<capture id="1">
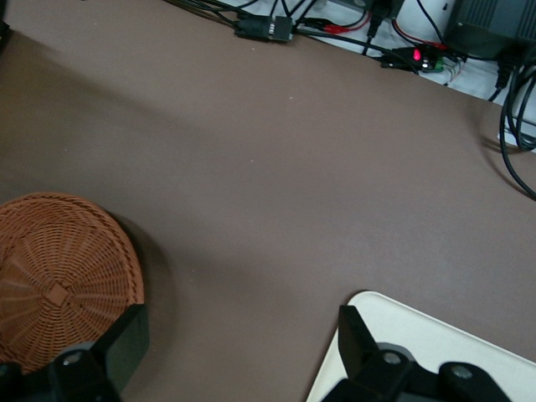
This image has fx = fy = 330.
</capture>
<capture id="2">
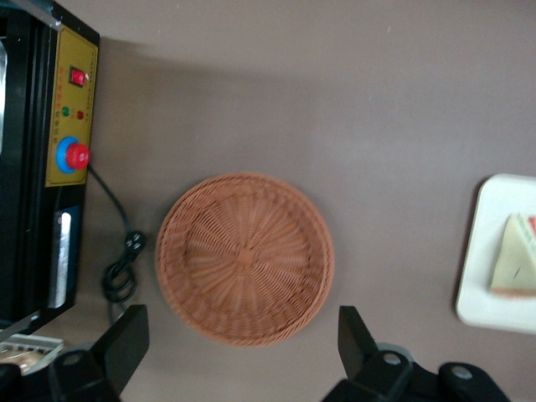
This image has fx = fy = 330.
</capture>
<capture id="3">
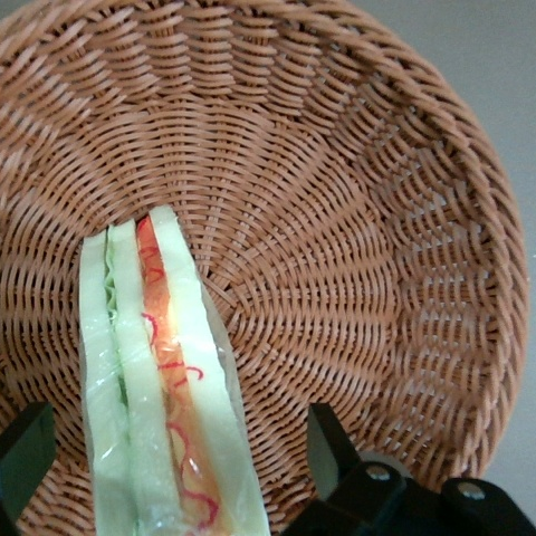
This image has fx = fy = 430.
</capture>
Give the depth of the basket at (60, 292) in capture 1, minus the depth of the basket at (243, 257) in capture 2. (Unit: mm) -99
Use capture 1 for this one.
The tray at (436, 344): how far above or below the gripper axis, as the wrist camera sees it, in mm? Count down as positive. +178
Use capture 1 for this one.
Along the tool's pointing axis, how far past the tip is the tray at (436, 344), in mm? 243
